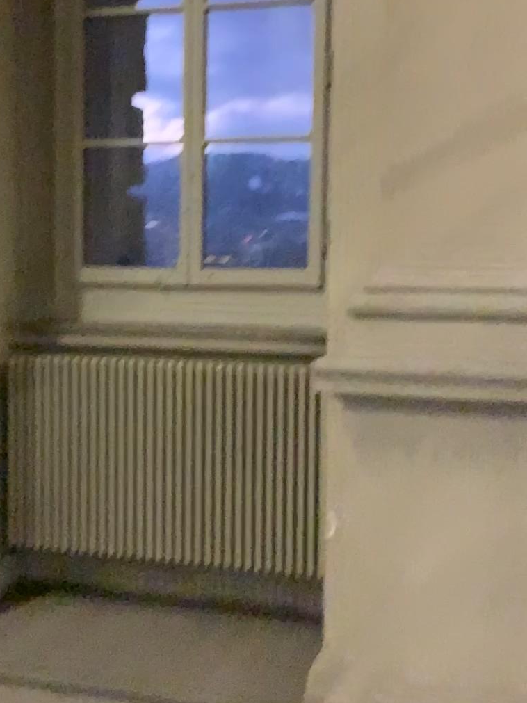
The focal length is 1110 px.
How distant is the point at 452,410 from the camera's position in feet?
11.7

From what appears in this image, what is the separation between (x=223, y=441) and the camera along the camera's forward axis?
485 cm

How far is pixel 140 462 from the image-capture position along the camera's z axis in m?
4.95

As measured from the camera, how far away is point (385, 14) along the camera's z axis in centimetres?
363

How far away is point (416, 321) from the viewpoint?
3592mm

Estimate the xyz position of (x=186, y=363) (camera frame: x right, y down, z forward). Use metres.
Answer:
(-0.34, 0.05, 4.87)

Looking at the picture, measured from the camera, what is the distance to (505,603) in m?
3.58

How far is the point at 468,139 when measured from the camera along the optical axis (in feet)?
11.7

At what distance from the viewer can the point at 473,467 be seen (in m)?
3.57

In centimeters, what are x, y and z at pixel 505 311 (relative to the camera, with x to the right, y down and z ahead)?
(75, -13, 355)

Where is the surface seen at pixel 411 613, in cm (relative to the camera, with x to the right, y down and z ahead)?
(47, 84, 365)

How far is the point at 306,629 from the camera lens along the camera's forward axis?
4736 mm
